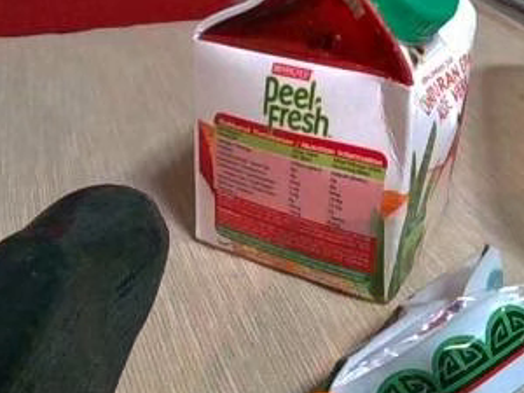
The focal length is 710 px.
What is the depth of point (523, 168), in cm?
28.9
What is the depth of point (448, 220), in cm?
25.3
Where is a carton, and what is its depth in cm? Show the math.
Pixel: (327, 121)
Edge pixels: (194, 58), (462, 109)
Size in the image = sqrt((462 - 194)^2 + (109 - 58)^2) = 273 px
Actual size ≈ 8.0 cm
Depth = focal length * actual size / size in the image = 710 * 8.0 / 273 = 20.8 cm
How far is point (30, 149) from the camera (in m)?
0.285
